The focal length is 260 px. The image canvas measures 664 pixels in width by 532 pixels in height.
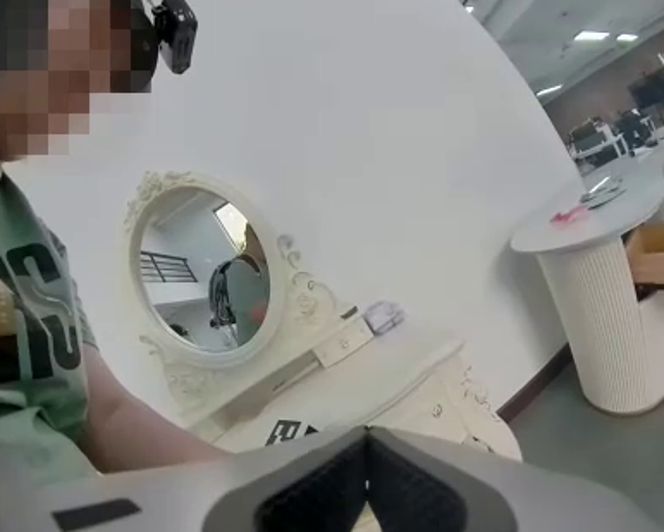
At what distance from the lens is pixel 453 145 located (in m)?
0.926

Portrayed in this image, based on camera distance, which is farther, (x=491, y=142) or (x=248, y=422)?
(x=491, y=142)

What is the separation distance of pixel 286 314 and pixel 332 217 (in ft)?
1.141

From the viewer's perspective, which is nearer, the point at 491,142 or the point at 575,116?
the point at 491,142

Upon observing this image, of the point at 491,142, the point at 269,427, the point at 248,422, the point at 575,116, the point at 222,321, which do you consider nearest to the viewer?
the point at 269,427

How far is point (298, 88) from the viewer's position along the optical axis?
88.8 centimetres

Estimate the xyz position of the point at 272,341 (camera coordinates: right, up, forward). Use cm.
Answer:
(-19.6, -24.2, 81.8)

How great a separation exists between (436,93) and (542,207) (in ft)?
2.183

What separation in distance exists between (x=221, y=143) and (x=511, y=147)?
117.1cm

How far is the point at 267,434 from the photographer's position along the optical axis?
563mm

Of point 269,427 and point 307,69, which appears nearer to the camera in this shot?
point 269,427

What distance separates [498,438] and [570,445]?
2.016 feet

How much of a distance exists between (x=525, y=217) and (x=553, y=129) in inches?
23.38

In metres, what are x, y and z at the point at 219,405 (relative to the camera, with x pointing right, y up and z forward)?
(-0.361, -0.419, 0.715)

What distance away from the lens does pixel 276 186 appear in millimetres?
852

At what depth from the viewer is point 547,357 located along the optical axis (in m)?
0.920

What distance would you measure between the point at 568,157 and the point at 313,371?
1591 millimetres

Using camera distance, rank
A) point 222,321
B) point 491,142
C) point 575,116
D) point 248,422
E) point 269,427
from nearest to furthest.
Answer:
point 269,427 → point 248,422 → point 222,321 → point 491,142 → point 575,116

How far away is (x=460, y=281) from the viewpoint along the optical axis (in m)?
0.888

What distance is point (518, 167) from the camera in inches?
37.64

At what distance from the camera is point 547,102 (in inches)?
182.63

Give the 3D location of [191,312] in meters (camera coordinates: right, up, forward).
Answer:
(-0.483, -0.148, 0.843)

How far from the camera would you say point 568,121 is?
4.540 m
